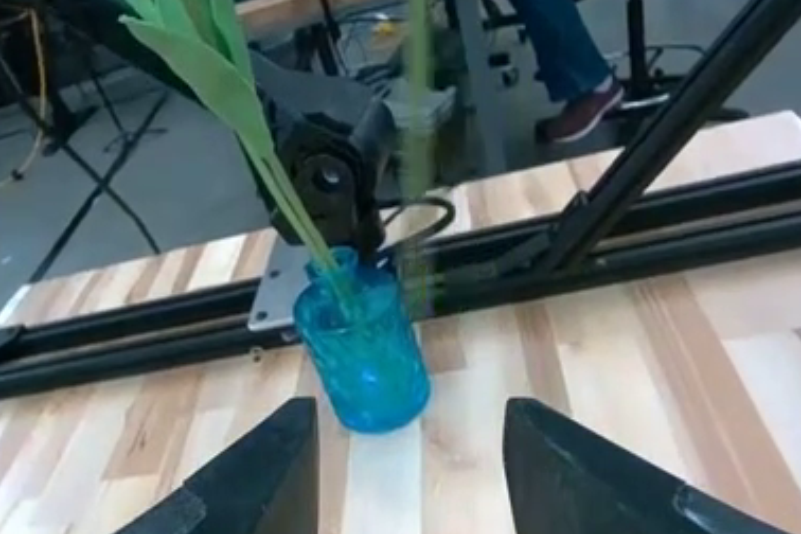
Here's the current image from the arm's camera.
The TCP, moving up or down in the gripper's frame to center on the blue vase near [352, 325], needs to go 8.4 cm down.
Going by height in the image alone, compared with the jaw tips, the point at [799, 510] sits lower.
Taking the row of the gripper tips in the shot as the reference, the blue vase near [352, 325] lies above it.
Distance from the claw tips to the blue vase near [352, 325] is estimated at 28.2 cm.
